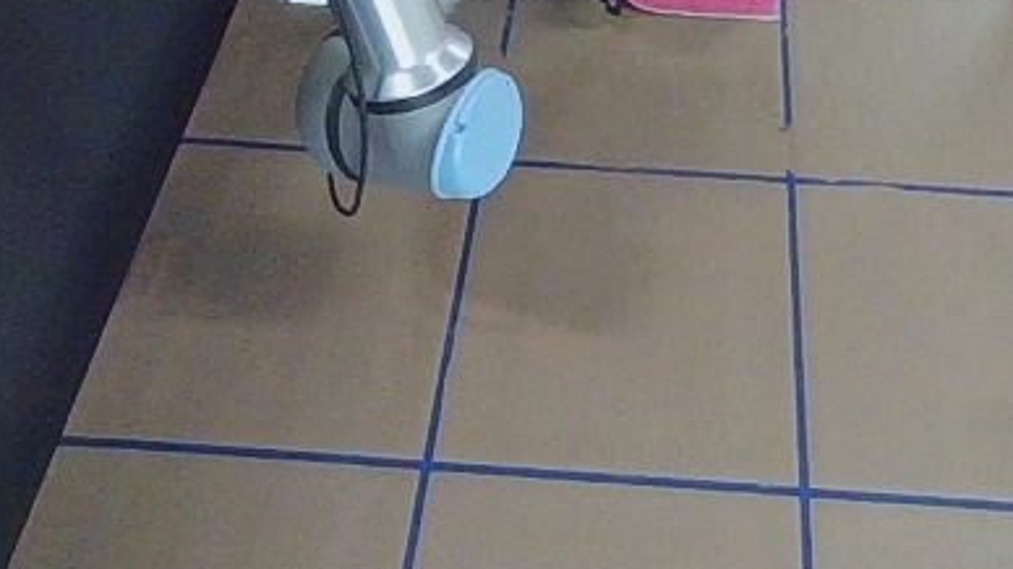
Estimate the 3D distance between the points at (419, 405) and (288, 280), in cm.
23.7
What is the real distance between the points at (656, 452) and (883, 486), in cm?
24.0
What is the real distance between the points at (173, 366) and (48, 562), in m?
0.225
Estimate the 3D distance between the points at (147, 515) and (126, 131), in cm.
56.6
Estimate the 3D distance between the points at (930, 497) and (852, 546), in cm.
10.2
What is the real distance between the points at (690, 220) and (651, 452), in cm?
30.4
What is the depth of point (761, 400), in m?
1.063
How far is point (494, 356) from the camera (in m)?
1.093
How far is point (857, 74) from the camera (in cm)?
134.1
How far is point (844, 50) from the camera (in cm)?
136.8
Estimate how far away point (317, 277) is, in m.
1.153
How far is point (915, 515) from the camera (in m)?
0.991
